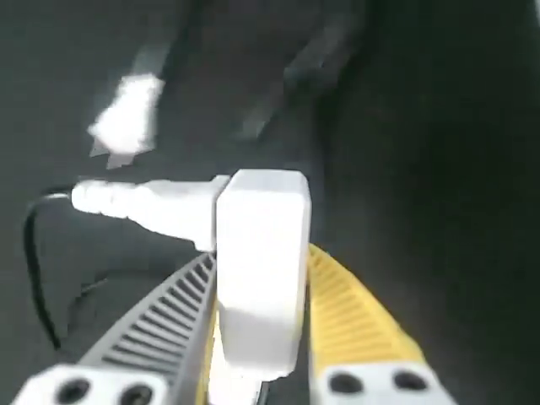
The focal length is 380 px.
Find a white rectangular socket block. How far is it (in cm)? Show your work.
Pixel: (263, 214)
Edges: (217, 274), (305, 276)
Apparent span = √((305 − 217)² + (276 − 274)²) = 88 px
True span ≈ 2.6 cm
Depth = focal length × true span / apparent span = 380 × 2.6 / 88 = 11.2 cm
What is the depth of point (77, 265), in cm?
31.1
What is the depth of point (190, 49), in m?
0.230
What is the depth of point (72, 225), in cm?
30.6
